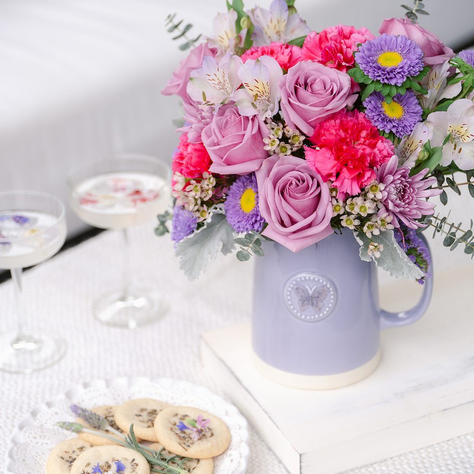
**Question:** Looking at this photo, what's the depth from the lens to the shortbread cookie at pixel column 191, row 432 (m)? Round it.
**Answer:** 0.68 m.

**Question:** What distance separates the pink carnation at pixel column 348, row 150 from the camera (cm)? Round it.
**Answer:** 60 cm.

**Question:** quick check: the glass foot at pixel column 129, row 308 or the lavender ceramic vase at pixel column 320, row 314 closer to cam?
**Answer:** The lavender ceramic vase.

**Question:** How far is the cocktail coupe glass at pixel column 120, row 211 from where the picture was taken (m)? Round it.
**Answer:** 0.88 m.

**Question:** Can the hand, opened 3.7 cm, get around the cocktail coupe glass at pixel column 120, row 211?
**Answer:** No.

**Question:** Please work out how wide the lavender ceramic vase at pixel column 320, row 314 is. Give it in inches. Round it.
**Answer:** 6 in.

